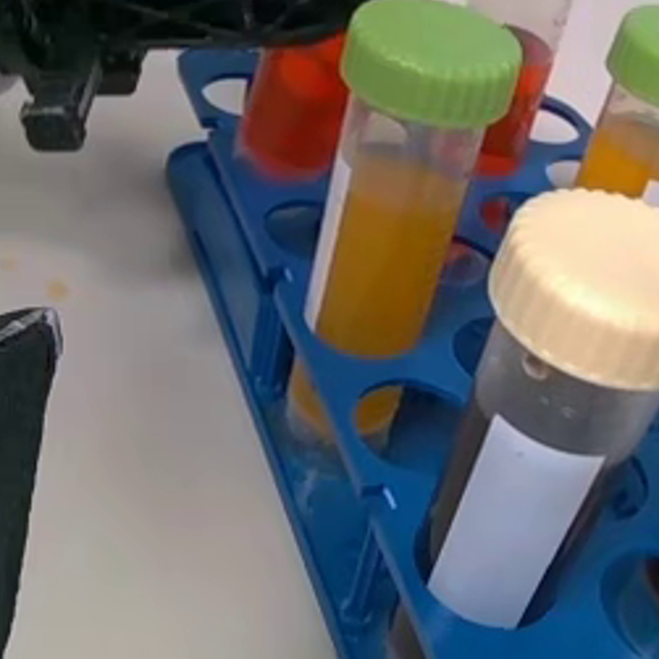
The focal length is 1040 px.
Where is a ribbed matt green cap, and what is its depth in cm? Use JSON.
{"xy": [426, 61], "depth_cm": 18.9}
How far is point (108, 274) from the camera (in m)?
0.305
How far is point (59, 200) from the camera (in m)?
0.329
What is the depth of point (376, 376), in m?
0.227
